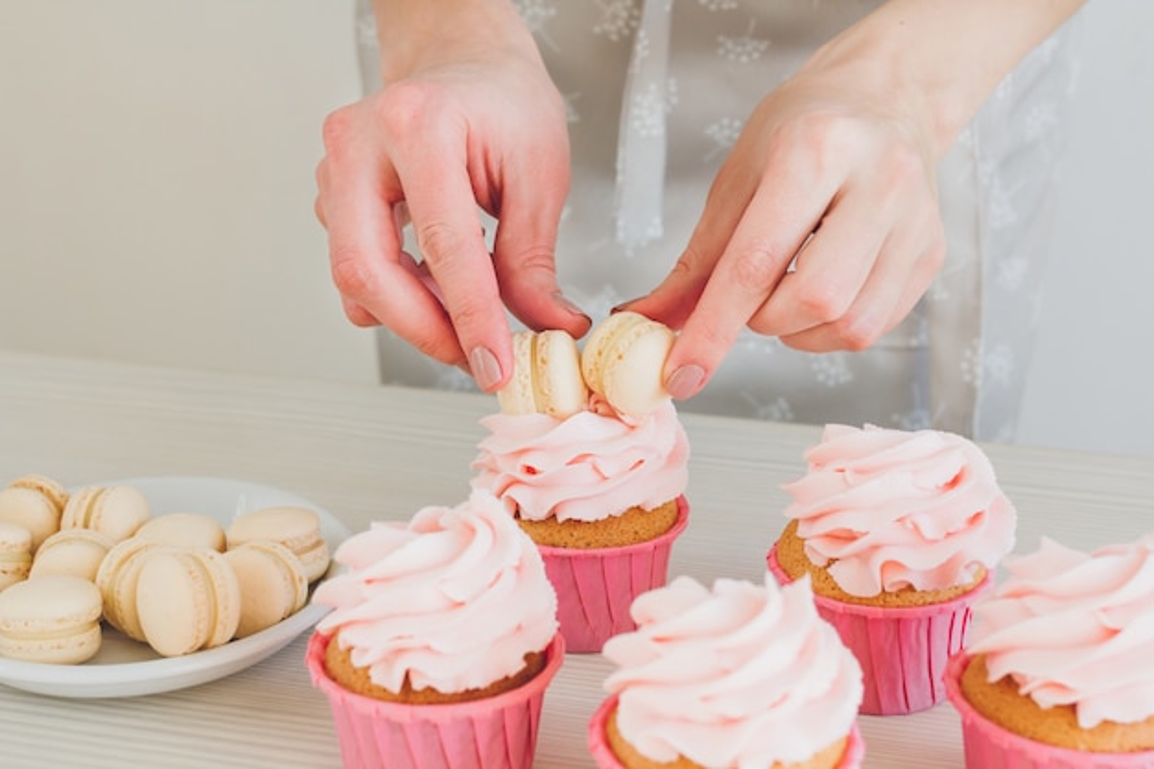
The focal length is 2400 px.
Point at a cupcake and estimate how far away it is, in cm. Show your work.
Pixel: (590, 478)
Edge pixels: (565, 334), (616, 633)
Size in the image = sqrt((616 - 565)^2 + (633 - 334)^2) = 303 px
Actual size ≈ 9.8 cm
Depth = focal length * actual size / size in the image = 2400 * 9.8 / 303 = 77.6 cm
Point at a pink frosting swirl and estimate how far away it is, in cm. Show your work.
Pixel: (441, 598)
Edge pixels: (316, 602), (552, 589)
Size in the image = sqrt((552 - 316)^2 + (602 - 589)^2) = 236 px
Actual size ≈ 6.7 cm
Depth = focal length * actual size / size in the image = 2400 * 6.7 / 236 = 68.1 cm
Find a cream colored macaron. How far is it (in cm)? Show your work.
Pixel: (627, 362)
Edge pixels: (622, 312), (635, 415)
Size in the image = sqrt((635 - 622)^2 + (415 - 312)^2) = 104 px
Actual size ≈ 3.3 cm
Depth = focal length * actual size / size in the image = 2400 * 3.3 / 104 = 76.2 cm
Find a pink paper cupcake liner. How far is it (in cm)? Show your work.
Pixel: (898, 646)
Edge pixels: (769, 568), (944, 664)
Size in the image = sqrt((944 - 769)^2 + (664 - 568)^2) = 200 px
Actual size ≈ 6.2 cm
Depth = focal length * actual size / size in the image = 2400 * 6.2 / 200 = 74.4 cm
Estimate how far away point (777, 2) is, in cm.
95.7
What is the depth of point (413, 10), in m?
0.876
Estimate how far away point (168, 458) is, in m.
0.913
